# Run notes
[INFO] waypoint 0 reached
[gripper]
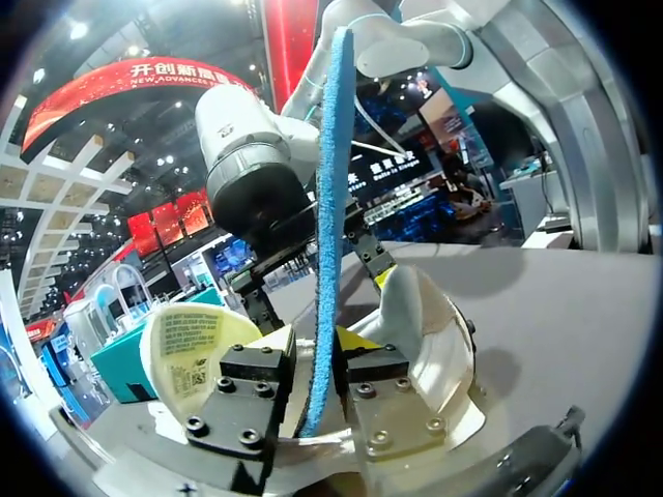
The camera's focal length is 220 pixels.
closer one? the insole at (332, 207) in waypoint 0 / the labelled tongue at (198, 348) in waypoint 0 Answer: The insole.
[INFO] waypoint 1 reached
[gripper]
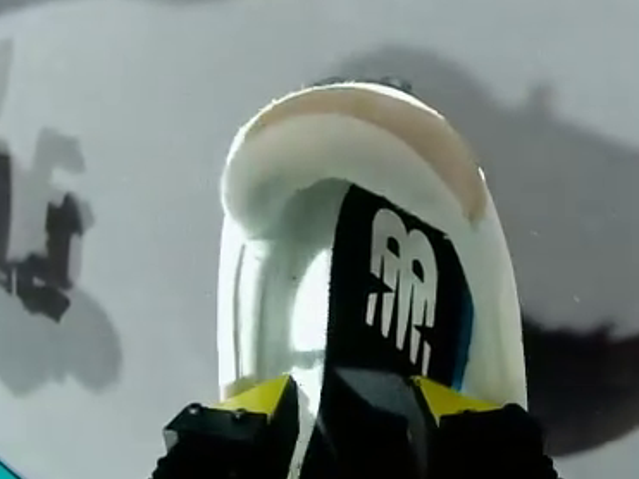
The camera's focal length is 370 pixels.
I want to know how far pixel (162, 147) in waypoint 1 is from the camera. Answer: 0.187 metres.
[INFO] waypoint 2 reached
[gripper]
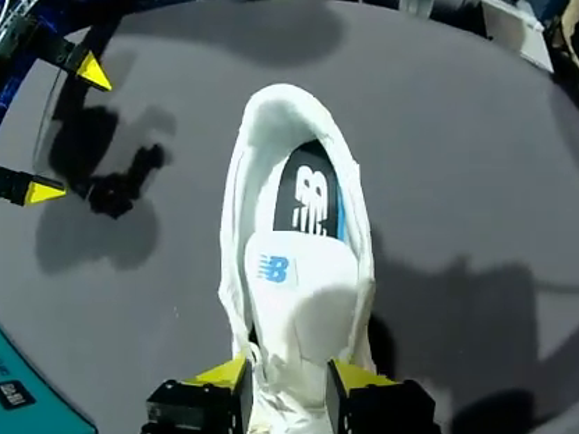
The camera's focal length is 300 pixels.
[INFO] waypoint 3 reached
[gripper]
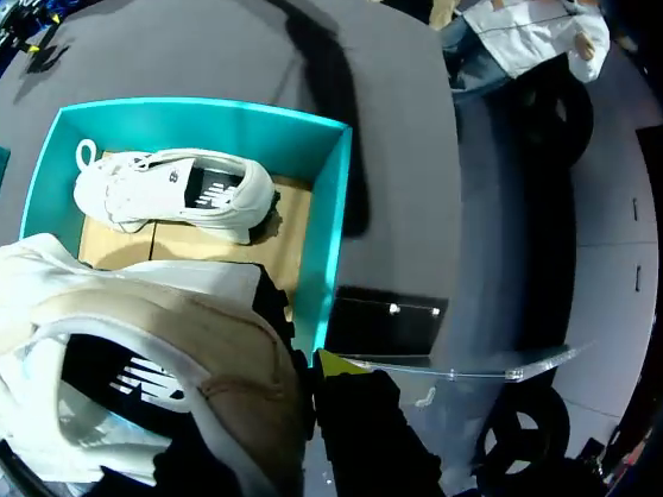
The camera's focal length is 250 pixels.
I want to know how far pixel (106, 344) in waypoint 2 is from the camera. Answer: 0.256 metres.
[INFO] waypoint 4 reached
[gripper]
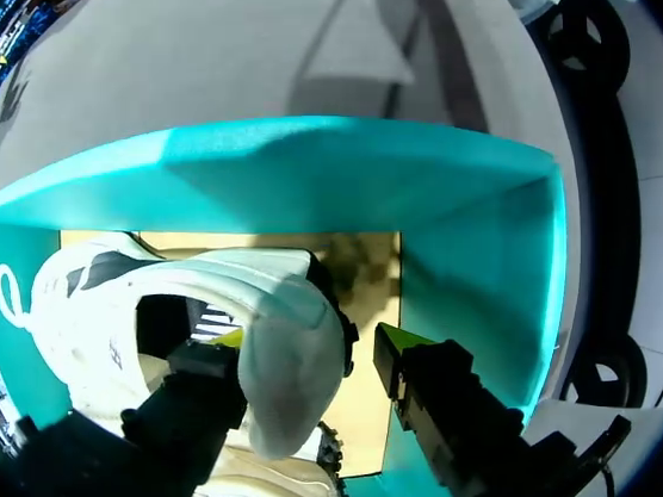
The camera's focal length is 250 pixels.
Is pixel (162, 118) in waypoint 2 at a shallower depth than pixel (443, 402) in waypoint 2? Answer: No.
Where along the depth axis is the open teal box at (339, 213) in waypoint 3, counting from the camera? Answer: 0.218 metres.
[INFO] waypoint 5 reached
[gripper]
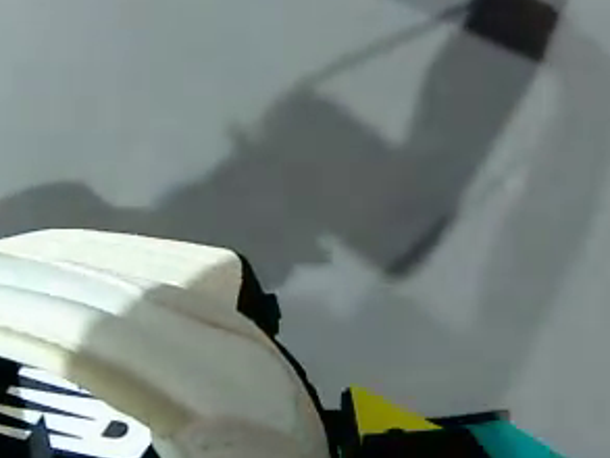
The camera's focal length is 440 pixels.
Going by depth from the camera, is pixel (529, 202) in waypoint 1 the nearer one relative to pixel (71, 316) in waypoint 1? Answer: Yes.
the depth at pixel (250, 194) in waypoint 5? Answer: 0.394 metres.
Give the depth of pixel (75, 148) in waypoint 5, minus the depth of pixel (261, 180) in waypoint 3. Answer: 0.154 metres.
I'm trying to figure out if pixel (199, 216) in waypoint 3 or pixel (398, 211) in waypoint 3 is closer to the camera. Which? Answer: Pixel (199, 216) in waypoint 3.
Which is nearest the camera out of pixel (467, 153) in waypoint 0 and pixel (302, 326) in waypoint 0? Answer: Pixel (302, 326) in waypoint 0.
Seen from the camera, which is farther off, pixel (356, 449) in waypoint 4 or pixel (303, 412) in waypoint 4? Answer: Pixel (356, 449) in waypoint 4.
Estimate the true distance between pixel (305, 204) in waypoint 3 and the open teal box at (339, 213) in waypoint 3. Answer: 0.139 metres.
